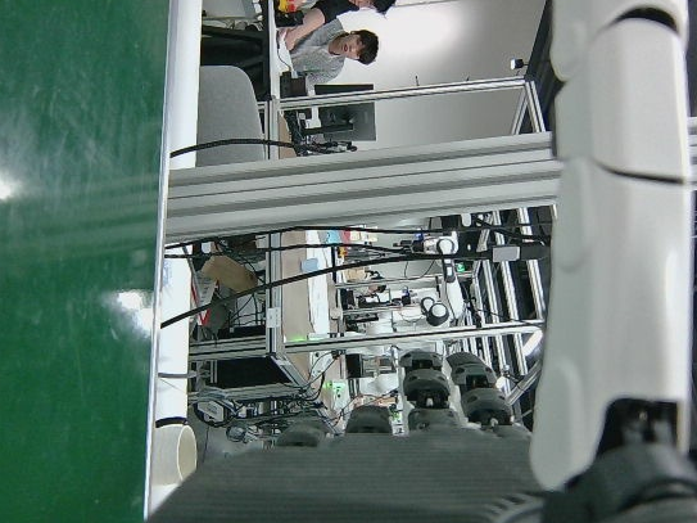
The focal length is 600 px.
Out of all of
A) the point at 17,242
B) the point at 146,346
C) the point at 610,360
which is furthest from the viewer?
the point at 146,346

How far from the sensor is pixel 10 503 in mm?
205

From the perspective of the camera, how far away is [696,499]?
6.2 centimetres

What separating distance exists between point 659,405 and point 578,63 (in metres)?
0.05

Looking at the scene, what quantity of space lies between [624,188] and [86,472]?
0.832 feet

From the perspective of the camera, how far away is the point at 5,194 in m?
0.22

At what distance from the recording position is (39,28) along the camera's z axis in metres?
0.25

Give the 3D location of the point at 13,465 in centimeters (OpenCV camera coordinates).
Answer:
(-11.6, 7.1, 20.8)

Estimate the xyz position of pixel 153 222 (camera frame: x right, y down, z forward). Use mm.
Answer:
(-117, -23, 363)

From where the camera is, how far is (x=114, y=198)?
1.025ft

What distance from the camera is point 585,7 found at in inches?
3.21

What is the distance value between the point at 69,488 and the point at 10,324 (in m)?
0.07

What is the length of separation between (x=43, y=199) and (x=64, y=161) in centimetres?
2.8

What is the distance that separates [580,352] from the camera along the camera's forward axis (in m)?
0.07

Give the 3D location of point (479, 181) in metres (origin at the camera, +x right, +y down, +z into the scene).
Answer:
(0.115, -0.070, 0.520)

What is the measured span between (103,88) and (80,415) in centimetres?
16.4

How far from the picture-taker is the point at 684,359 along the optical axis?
6.8 cm

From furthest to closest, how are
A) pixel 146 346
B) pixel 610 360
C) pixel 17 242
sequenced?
pixel 146 346 > pixel 17 242 > pixel 610 360

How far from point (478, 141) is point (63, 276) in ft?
1.26

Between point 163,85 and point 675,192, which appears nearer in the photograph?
point 675,192

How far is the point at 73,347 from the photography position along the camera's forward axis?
0.839 feet

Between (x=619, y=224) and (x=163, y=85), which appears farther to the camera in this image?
(x=163, y=85)

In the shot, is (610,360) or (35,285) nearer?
(610,360)
